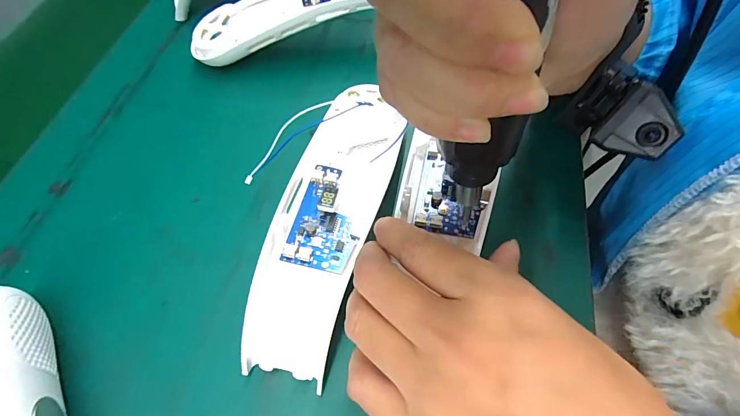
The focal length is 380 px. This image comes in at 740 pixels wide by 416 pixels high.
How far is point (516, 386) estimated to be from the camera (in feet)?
0.356

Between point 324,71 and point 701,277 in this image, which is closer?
point 701,277

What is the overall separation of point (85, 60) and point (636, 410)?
5.671 ft

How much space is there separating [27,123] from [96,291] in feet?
5.077

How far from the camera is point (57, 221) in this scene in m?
0.244

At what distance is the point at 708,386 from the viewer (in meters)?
0.161

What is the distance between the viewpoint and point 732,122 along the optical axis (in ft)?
0.525

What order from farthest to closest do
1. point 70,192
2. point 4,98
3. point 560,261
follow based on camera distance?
1. point 4,98
2. point 70,192
3. point 560,261

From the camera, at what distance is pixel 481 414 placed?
111 mm

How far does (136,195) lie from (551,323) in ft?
0.848

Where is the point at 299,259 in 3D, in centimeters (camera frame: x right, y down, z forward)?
(-3.4, 2.5, 18.3)

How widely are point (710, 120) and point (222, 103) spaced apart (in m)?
0.296

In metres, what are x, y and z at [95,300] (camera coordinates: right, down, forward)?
(-0.155, 0.052, 0.213)

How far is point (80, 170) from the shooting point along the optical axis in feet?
0.861

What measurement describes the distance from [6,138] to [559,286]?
5.783ft

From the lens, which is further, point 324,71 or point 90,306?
point 324,71

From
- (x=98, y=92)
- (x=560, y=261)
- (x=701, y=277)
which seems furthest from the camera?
(x=98, y=92)

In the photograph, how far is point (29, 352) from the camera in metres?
0.175

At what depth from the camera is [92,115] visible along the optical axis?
0.288m

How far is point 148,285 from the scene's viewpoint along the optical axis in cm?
22.0

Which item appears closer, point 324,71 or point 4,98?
point 324,71

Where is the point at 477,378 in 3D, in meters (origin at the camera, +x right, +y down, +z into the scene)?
(0.032, 0.050, 0.112)

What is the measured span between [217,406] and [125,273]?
9.8 centimetres
